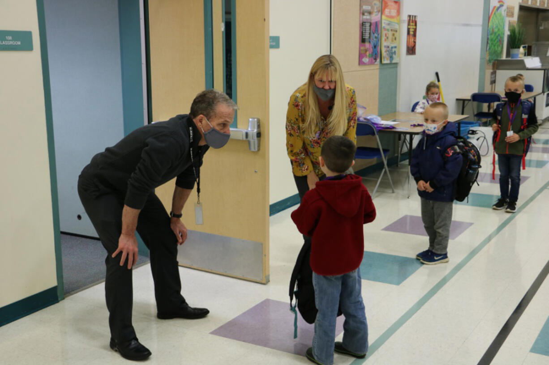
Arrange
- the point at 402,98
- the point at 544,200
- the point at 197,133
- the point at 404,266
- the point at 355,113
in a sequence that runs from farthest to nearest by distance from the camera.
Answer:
the point at 402,98
the point at 544,200
the point at 404,266
the point at 355,113
the point at 197,133

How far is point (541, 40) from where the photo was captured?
16328mm

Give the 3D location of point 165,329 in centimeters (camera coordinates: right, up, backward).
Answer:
(-64, -86, -342)

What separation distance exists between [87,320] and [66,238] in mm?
1765

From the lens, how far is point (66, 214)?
5.18 metres

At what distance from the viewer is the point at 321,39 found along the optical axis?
6.36 m

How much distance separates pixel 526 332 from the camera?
334 centimetres

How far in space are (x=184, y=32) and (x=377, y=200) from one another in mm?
3247

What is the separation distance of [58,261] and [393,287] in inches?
87.9

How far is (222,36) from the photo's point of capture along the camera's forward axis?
393 cm

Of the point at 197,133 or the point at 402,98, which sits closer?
the point at 197,133

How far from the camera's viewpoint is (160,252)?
11.4 feet

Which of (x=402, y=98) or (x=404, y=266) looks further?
(x=402, y=98)

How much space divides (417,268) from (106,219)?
245 centimetres

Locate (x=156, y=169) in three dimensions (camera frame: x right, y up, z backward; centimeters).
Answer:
(-58, 6, -286)

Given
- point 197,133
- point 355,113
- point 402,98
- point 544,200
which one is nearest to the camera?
point 197,133

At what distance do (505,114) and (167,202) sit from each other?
3.46 m

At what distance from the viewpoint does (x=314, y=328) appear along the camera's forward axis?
3.08m

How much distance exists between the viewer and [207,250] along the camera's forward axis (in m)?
4.31

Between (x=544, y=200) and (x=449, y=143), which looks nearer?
(x=449, y=143)

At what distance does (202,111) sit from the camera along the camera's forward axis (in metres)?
3.03

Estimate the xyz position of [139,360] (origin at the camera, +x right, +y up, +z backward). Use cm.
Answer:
(-71, -93, -307)

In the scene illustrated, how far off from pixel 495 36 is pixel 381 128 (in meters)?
7.29
